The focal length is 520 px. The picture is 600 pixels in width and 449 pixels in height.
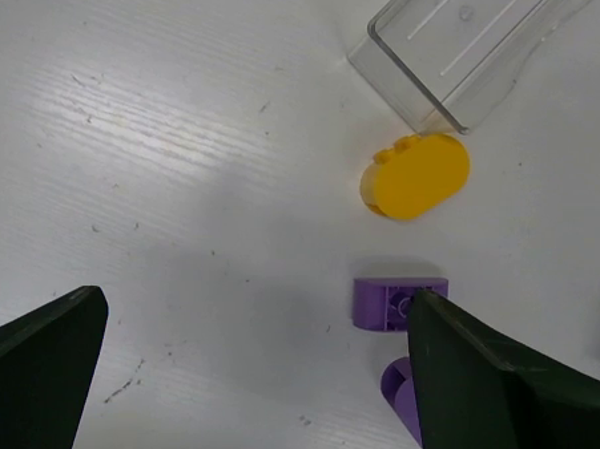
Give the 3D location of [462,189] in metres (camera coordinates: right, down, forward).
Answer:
(0.108, -0.023, 0.358)

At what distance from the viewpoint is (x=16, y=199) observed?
315mm

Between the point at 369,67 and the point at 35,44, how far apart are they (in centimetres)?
20.8

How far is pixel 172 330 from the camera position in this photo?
337 mm

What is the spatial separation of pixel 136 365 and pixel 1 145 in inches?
6.44

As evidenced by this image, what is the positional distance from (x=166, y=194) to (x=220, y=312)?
0.085 m

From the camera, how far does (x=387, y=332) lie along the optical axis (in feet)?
1.174

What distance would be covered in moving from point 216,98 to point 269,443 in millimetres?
233

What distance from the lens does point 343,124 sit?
34.2cm

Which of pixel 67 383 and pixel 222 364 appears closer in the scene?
pixel 67 383

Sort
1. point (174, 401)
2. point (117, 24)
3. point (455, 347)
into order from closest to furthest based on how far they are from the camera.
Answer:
point (455, 347), point (117, 24), point (174, 401)

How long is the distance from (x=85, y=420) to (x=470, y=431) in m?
0.310

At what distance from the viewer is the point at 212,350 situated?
342 millimetres

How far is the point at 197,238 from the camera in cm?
33.4

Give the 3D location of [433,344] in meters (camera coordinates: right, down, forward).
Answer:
(0.030, 0.027, 0.118)

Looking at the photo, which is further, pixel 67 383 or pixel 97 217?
pixel 97 217

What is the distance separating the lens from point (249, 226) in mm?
339

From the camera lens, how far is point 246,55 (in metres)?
0.329

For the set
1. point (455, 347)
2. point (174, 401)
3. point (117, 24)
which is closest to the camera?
point (455, 347)

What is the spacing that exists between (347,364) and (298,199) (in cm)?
11.7

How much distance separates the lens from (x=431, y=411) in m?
0.118

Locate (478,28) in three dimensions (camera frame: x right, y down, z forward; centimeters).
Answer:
(11.5, -12.7, 35.0)

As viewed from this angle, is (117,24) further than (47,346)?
Yes
